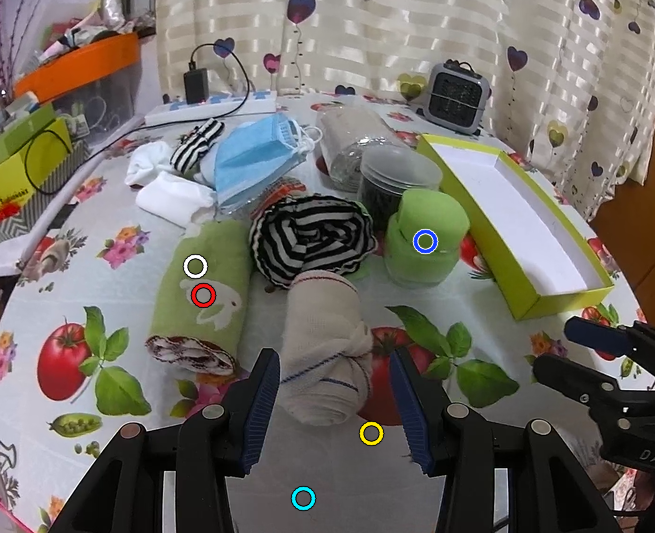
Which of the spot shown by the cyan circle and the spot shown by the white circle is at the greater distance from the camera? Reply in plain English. The more distant is the spot shown by the white circle.
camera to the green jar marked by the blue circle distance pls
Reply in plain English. Around 18.0 cm.
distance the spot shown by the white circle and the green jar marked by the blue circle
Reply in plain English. Estimated: 15.0 cm.
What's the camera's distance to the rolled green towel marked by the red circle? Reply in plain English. It's 16.1 cm away.
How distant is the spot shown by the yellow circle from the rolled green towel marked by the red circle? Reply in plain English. Straight line: 12.5 cm.
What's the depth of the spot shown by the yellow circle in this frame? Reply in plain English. The spot shown by the yellow circle sits about 14.1 cm away.
